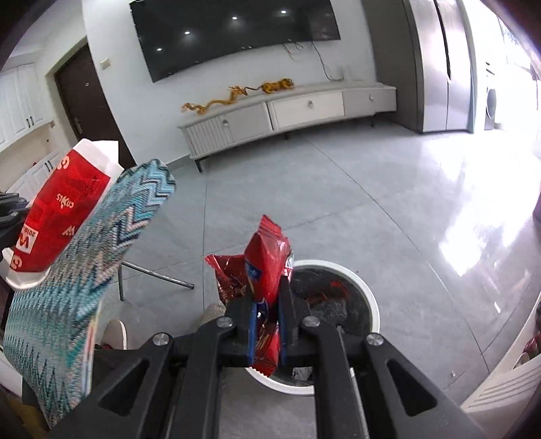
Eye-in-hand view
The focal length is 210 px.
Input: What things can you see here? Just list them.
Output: Trash bin, red wrappers, patterned tablecloth, TV, cabinet, fridge, gripper
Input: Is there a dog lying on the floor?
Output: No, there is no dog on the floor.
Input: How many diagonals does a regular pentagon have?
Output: A regular pentagon has five diagonals.
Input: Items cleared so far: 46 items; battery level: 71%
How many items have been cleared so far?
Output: 46 items
Input: Need the camera-distance difference: the spot at (x=95, y=230) minus the spot at (x=268, y=283). [inches] Leave out the unit.
Output: 7.2
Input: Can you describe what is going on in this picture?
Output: A dark gripper holds a crumpled red wrapper over an open bin on a shiny grey floor, in a room with a wall-mounted screen and a long low cabinet.
